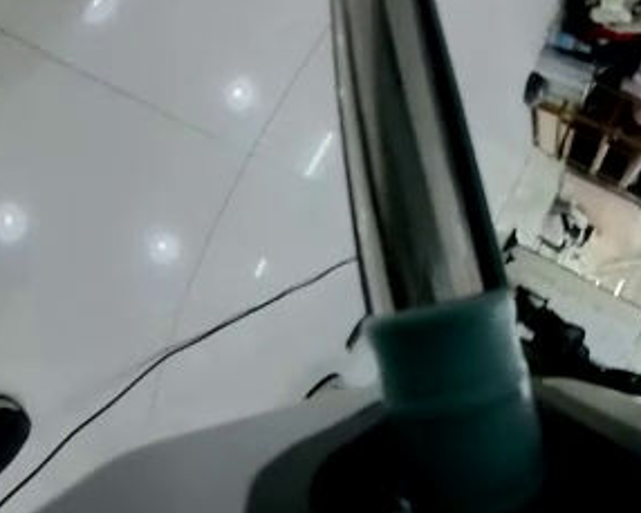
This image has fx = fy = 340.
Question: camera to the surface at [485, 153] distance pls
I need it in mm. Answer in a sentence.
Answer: The camera is 1208 millimeters from the surface at [485, 153].

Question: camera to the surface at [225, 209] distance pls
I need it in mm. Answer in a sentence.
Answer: The camera is 545 millimeters from the surface at [225, 209].

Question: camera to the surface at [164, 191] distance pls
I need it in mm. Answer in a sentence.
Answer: The camera is 460 millimeters from the surface at [164, 191].

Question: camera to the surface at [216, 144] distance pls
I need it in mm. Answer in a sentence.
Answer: The camera is 476 millimeters from the surface at [216, 144].

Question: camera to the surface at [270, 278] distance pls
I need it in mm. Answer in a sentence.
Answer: The camera is 704 millimeters from the surface at [270, 278].

